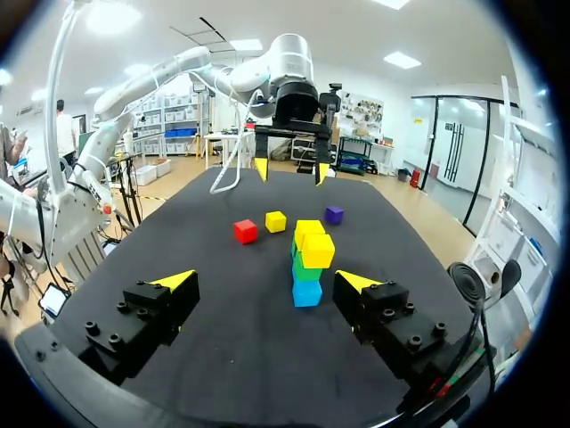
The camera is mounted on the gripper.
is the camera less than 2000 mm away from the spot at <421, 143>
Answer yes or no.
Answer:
no
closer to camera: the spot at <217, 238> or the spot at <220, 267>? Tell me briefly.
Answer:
the spot at <220, 267>
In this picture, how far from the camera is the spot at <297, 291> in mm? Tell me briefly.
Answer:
About 219 mm from the camera.
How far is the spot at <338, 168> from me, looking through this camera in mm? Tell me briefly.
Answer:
Somewhere near 3851 mm.
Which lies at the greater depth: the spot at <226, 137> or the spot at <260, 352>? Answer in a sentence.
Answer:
The spot at <226, 137>, it's more distant.
